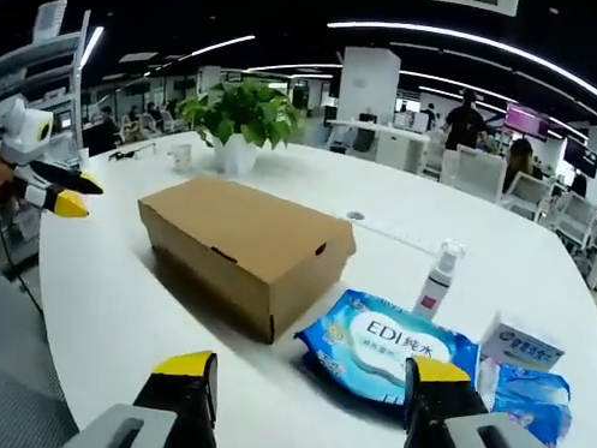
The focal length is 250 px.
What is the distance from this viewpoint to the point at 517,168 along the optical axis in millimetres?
1599

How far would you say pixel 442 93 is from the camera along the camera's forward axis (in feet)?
16.645

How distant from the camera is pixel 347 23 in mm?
3281

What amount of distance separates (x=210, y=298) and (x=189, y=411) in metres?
0.252

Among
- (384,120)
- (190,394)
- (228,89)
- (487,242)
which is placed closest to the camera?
(190,394)

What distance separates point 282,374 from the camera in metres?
0.219

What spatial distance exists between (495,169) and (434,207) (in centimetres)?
145.2

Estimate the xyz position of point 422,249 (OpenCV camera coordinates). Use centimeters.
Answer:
(23.7, 4.6, 44.5)

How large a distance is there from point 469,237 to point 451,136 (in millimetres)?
2308

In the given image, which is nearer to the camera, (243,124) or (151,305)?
(151,305)

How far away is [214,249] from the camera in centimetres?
24.4

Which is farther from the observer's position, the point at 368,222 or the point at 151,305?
the point at 368,222

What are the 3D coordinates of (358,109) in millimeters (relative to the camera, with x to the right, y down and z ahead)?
(1328, -2603, 5242)

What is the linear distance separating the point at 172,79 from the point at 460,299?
7.160 m

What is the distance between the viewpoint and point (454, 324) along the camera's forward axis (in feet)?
0.909

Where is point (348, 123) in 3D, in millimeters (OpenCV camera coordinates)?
(746, -1533, 3581)

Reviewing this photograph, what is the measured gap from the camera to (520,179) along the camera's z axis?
157.1 centimetres

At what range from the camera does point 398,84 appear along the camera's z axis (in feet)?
17.182

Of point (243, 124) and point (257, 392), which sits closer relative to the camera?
point (257, 392)

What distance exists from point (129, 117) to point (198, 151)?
5.913 metres

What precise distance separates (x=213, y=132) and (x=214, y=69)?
637.7 cm

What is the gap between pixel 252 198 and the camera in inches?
14.02

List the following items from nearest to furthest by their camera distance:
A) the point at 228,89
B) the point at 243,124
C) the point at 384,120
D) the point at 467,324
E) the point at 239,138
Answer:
the point at 467,324 → the point at 228,89 → the point at 243,124 → the point at 239,138 → the point at 384,120
